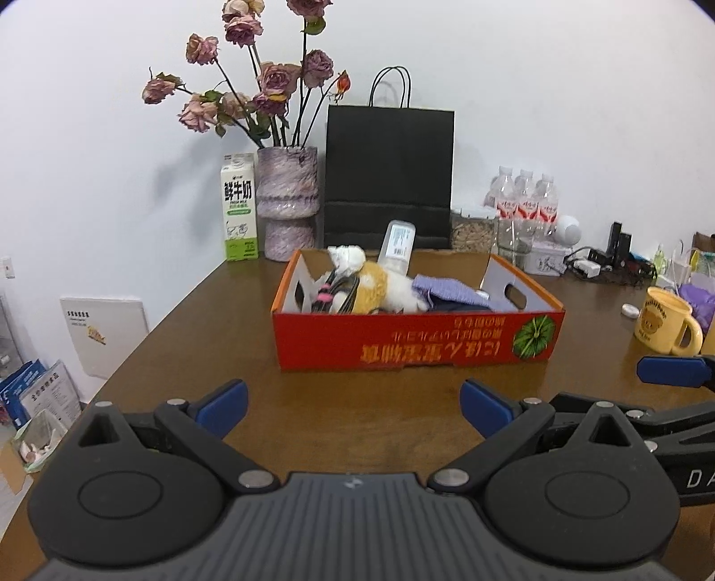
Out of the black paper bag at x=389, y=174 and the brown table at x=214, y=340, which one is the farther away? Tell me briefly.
The farther one is the black paper bag.
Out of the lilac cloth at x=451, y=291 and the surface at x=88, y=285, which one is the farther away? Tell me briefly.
The farther one is the surface at x=88, y=285.
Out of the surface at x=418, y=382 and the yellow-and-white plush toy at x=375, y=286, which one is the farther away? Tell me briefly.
The farther one is the yellow-and-white plush toy at x=375, y=286.
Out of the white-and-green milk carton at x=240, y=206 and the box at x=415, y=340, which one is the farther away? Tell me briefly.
The farther one is the white-and-green milk carton.
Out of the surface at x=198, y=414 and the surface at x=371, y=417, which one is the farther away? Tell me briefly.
The farther one is the surface at x=371, y=417.
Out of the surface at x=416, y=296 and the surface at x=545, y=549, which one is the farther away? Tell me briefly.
The farther one is the surface at x=416, y=296.
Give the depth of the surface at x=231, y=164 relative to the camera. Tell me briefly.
Around 25 inches.
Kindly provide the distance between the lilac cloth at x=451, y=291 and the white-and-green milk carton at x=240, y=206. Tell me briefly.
approx 19 inches
